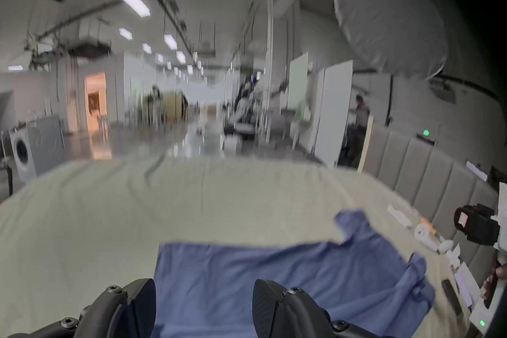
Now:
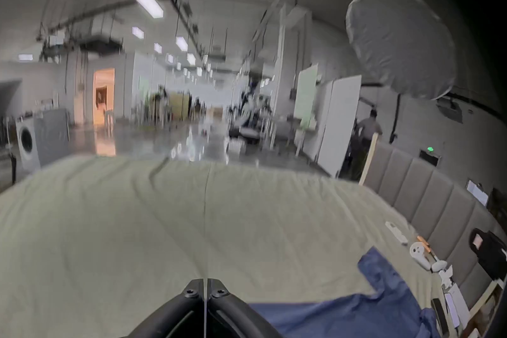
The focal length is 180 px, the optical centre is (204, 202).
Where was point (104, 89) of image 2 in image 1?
[96, 94]
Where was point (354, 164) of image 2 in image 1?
[352, 154]
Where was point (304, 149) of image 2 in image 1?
[300, 141]
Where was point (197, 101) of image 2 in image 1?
[189, 100]
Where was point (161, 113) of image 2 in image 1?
[155, 115]
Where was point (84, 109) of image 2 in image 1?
[78, 116]
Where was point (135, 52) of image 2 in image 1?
[124, 54]
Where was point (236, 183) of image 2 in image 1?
[232, 176]
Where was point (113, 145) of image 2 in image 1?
[108, 151]
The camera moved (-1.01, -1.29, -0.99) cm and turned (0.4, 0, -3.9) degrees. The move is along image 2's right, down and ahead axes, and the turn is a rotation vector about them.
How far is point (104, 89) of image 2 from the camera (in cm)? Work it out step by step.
Match in image 1: (96, 94)
Lens distortion: too large to triangulate
Estimated depth ≈ 547.4 cm
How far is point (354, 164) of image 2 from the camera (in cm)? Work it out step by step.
Match in image 1: (352, 154)
Lens distortion: too large to triangulate
Estimated depth ≈ 359.1 cm
